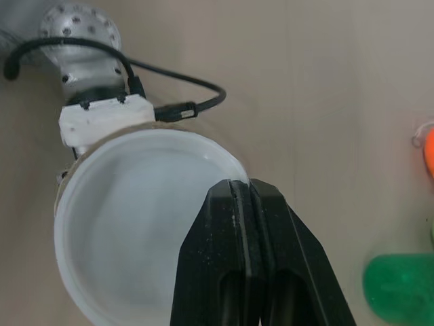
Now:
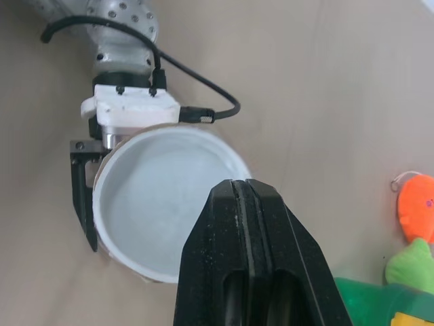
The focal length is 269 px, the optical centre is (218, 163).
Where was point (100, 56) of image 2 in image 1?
[65, 77]
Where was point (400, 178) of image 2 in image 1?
[420, 132]
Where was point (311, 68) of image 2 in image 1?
[294, 41]
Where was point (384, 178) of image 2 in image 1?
[403, 136]
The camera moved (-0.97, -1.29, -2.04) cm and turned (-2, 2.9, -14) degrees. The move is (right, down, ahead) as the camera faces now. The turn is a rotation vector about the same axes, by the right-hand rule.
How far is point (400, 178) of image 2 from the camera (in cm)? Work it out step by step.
Match in image 1: (420, 132)
Lens distortion: small
Corrected for the turn = (420, 132) rotated by (2, -2.9, 14) degrees = (402, 170)
Disparity in y = 170 - 178 = -8 px, too small to triangulate
Depth by eye ≈ 43.3 cm
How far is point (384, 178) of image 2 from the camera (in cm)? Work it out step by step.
Match in image 1: (403, 136)
Lens distortion: small
Corrected for the turn = (403, 136) rotated by (2, -2.9, 14) degrees = (386, 170)
Disparity in y = 170 - 178 = -8 px, too small to triangulate
Depth by eye ≈ 41.4 cm
